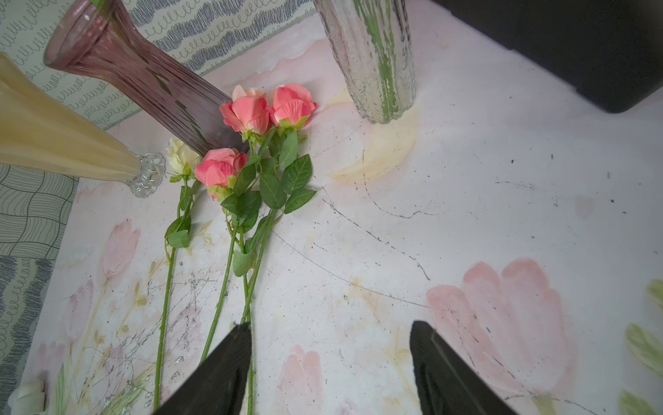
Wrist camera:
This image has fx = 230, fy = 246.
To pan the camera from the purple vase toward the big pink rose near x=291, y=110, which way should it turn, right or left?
right
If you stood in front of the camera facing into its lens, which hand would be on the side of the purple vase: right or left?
right
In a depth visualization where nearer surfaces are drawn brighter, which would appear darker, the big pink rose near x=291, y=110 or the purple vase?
the big pink rose
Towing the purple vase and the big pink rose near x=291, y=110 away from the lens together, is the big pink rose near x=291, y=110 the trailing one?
no
